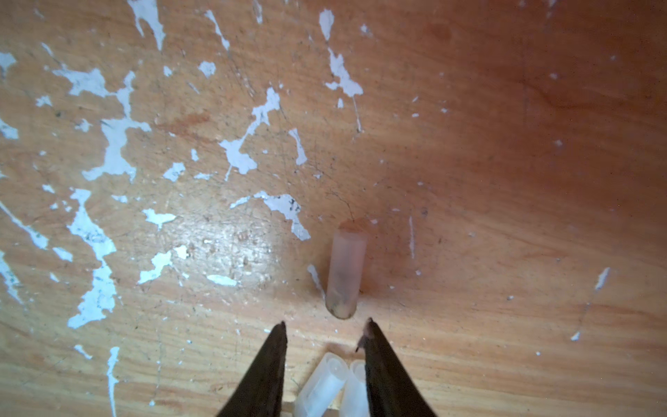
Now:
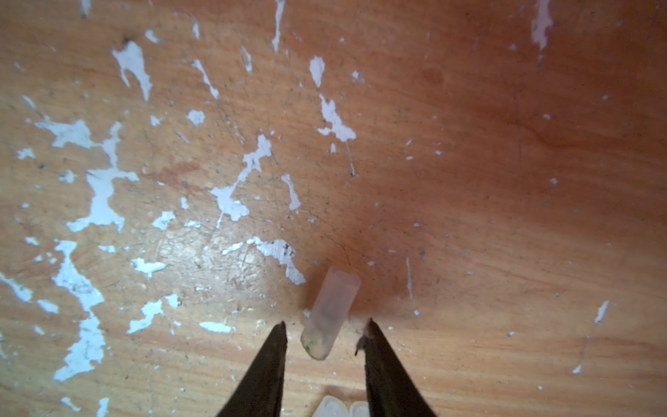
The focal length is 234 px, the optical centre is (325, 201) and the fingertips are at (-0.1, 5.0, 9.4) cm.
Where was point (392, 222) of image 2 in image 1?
[396, 180]
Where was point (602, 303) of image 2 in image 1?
[603, 269]
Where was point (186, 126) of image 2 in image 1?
[198, 77]
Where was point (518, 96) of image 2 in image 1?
[525, 54]
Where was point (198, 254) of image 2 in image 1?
[207, 207]
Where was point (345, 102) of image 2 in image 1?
[353, 57]
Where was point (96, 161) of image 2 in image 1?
[110, 110]
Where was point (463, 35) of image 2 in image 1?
out of view
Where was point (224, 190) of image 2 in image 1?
[233, 143]
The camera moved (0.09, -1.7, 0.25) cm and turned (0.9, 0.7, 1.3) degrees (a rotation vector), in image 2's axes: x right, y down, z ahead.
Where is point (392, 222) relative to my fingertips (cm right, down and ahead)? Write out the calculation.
In image 1: (396, 180)
Lens distortion: small
Without the rotation = (396, 180) rotated by (-0.9, -0.7, -1.3) degrees = (392, 182)
Disparity in y = 182 - 222 = -40 px
Pixels from centre = 182 - 201 = -19 px
Depth = (focal length * move down - pixels from centre * move ahead) / disparity = (234 * (-1.7) - (-19) * 0.25) / (-40) = (-397.8 - (-4.75)) / (-40) = -393.05 / (-40) = 9.8 cm
Right of the camera = (x - centre x) * depth / focal length = (392 - 325) * 9.8 / 234 = 2.8 cm
Down from the camera = (y - centre y) * depth / focal length = (222 - 201) * 9.8 / 234 = 0.9 cm
Offset = (right, down, depth) - fingertips = (2.8, 0.9, 9.8) - (-0.1, 5.0, 9.4) = (2.9, -4.1, 0.4) cm
Between the fingers? no
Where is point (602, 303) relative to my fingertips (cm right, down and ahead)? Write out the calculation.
In image 1: (603, 269)
Lens distortion: small
Without the rotation = (603, 269) rotated by (-0.9, -0.7, -1.3) degrees = (599, 266)
Disparity in y = 266 - 303 = -37 px
Pixels from centre = 266 - 201 = 65 px
Depth = (focal length * move down - pixels from centre * move ahead) / disparity = (234 * (-1.7) - 65 * 0.25) / (-37) = (-397.8 - 16.25) / (-37) = -414.05 / (-37) = 11.2 cm
Right of the camera ≈ 13.3 cm
Down from the camera ≈ 4.6 cm
Offset = (right, down, depth) - fingertips = (13.3, 4.6, 11.2) - (-0.1, 5.0, 9.4) = (13.4, -0.4, 1.8) cm
Between the fingers? no
